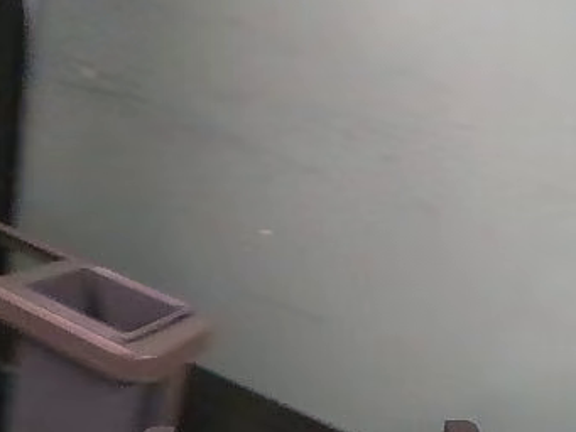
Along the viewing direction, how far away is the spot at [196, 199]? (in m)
0.91
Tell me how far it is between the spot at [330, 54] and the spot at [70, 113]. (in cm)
41
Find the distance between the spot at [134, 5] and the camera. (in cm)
89
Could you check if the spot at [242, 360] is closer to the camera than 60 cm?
No.
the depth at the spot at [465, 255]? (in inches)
31
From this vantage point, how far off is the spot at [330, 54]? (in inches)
31
